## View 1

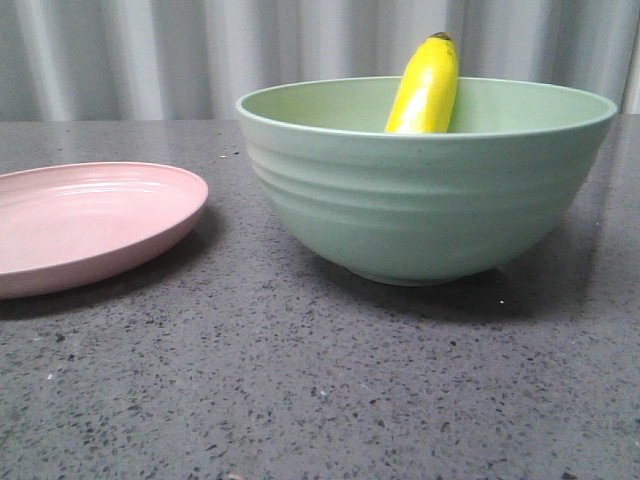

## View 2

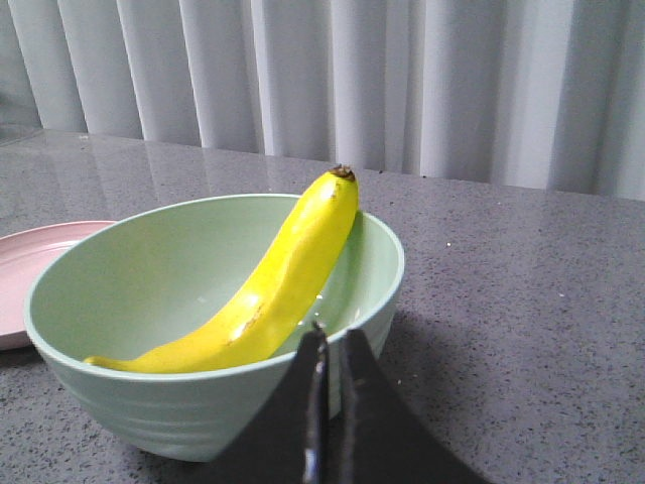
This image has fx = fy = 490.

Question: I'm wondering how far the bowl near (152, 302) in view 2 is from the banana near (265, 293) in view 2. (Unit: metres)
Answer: I'd say 0.09 m.

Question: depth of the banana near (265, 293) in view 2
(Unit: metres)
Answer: Roughly 0.29 m from the viewpoint.

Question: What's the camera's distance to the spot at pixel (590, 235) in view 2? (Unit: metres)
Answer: The camera is 0.49 m from the spot at pixel (590, 235) in view 2.

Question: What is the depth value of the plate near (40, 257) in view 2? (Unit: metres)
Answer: That's 0.48 m.

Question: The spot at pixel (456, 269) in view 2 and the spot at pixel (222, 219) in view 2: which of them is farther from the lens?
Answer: The spot at pixel (456, 269) in view 2, by depth.

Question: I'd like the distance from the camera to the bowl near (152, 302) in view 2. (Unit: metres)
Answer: Depth: 0.33 m.

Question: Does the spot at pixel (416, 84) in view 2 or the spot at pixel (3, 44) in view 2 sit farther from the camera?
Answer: The spot at pixel (3, 44) in view 2 lies farther out.

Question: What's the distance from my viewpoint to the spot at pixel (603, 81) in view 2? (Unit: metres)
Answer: Looks like 0.55 m.

